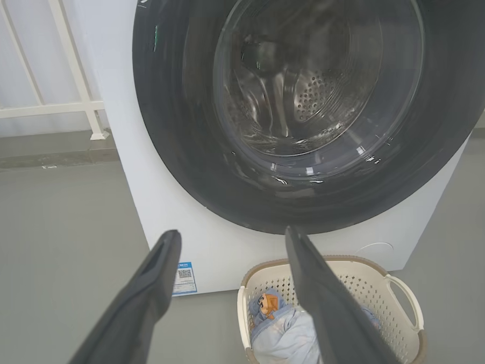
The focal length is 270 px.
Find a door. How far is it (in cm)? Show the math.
Position in the image: (176, 134)
Edges: (142, 117), (479, 117)
Apparent size = 479 − 142 = 337 px
Actual size ≈ 46.0 cm
Distance = focal length × actual size ÷ apparent size = 270 × 46.0 ÷ 337 = 36.9 cm
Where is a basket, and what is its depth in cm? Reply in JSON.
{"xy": [405, 317], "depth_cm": 43.9}
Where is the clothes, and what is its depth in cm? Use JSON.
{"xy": [282, 338], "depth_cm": 44.7}
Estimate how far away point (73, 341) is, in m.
0.52
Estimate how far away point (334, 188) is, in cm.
45.1
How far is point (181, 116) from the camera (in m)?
0.35
